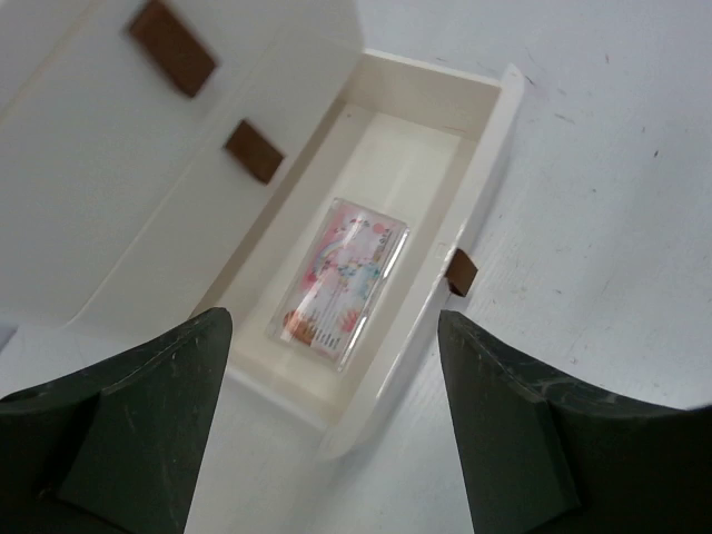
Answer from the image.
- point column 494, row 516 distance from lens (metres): 0.093
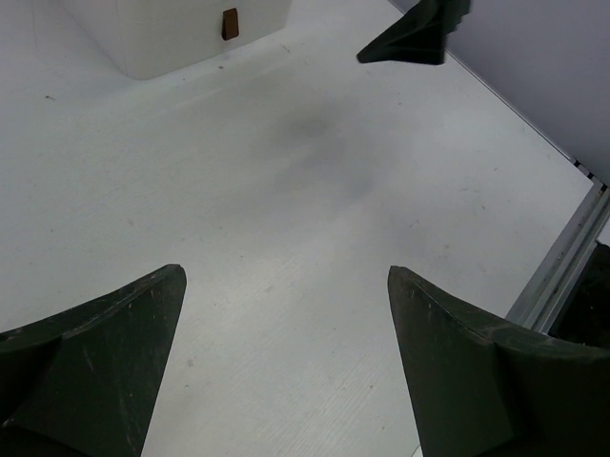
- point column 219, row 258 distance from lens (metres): 0.384
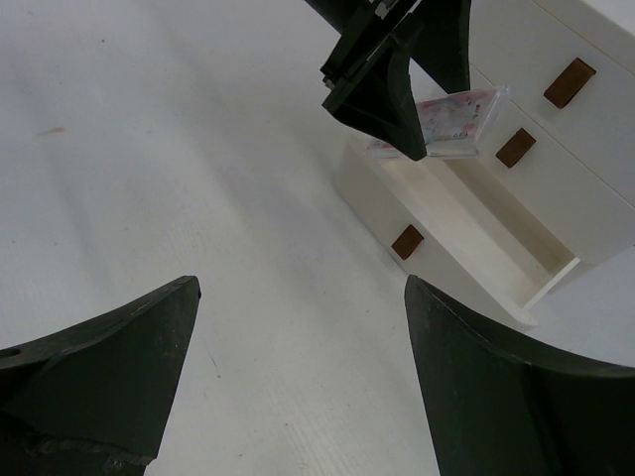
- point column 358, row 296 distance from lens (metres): 0.408
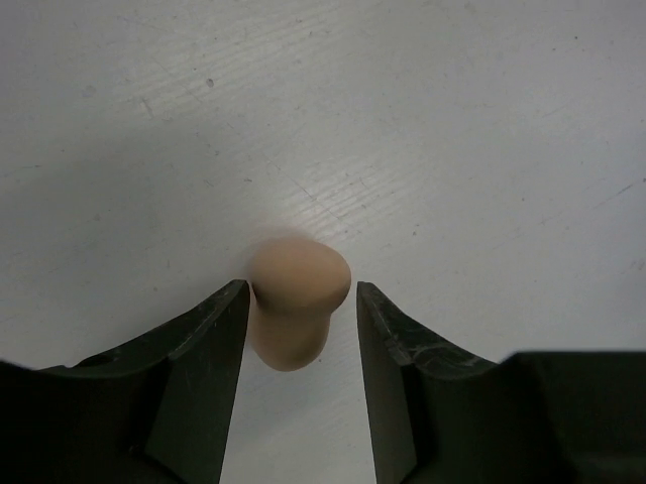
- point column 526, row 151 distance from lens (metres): 0.198
